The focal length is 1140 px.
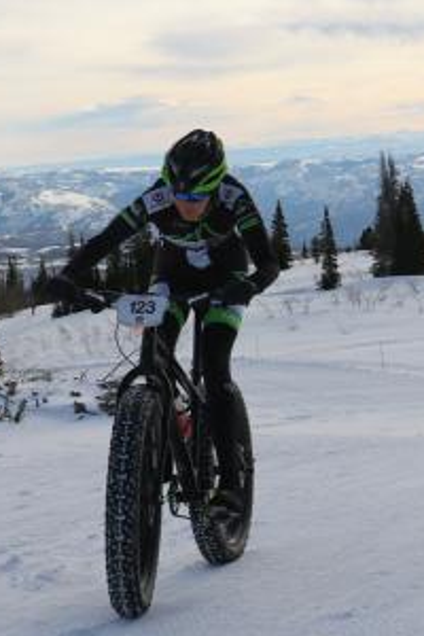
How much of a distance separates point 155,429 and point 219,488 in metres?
0.92

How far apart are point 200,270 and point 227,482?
1.12 meters

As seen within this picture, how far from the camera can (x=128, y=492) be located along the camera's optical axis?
495cm

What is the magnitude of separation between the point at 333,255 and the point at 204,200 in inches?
2658

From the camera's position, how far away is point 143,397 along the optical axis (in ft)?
17.0

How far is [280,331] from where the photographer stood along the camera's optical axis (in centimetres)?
5121

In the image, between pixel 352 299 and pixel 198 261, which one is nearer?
pixel 198 261

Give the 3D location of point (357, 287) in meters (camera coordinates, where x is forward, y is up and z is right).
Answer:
(68.64, 1.85, 8.65)

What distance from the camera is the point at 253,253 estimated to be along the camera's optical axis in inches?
233

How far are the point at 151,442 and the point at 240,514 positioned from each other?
49.5 inches

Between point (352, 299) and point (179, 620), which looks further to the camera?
point (352, 299)

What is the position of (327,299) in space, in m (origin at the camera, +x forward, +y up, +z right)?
(63.39, 1.01, 6.36)

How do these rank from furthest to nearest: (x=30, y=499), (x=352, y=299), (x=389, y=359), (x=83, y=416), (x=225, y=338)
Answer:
1. (x=352, y=299)
2. (x=389, y=359)
3. (x=83, y=416)
4. (x=30, y=499)
5. (x=225, y=338)

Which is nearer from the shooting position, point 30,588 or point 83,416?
point 30,588

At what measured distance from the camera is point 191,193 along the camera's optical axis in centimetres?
573

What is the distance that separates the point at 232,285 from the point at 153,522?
119cm

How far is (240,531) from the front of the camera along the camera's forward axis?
6237mm

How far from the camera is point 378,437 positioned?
37.0 feet

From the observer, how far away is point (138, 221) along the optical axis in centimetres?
592

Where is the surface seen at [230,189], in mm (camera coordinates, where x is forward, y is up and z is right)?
(5840, 658, 92)

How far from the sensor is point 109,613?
518cm

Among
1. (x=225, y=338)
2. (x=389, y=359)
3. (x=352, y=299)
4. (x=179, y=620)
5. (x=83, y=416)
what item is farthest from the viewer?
(x=352, y=299)

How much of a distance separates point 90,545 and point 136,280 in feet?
239
